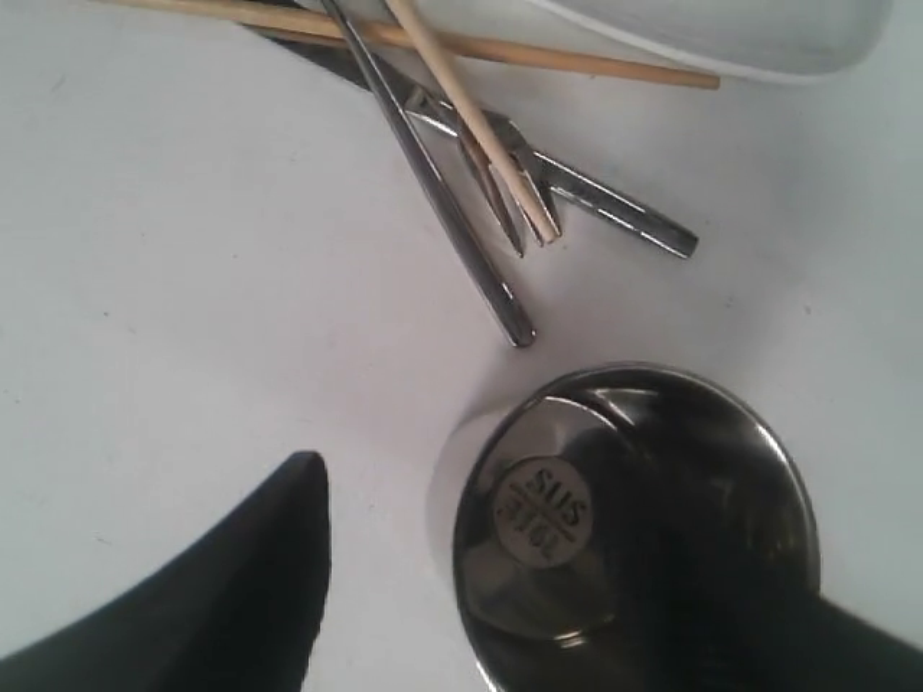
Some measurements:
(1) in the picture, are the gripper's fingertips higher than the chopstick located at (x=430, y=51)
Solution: No.
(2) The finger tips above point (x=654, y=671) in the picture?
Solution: Yes.
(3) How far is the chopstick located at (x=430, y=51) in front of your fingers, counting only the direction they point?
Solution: ~0.150 m.
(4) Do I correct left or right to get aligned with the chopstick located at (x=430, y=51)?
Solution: Left.
